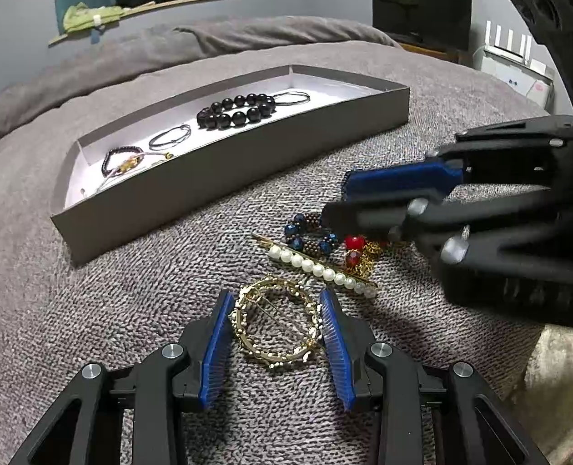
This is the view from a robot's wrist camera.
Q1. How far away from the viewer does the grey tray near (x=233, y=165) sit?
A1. 15.6 centimetres

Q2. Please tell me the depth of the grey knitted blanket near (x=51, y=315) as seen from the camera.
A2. 9.8 centimetres

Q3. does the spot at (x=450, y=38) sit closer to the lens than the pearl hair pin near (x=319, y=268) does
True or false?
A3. false

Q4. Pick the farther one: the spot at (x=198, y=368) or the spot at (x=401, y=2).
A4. the spot at (x=401, y=2)

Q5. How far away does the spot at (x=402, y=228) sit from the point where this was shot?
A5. 8.9 centimetres

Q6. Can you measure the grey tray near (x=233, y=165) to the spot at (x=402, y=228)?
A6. 10.3 centimetres

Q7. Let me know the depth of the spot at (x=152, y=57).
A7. 63.1 centimetres

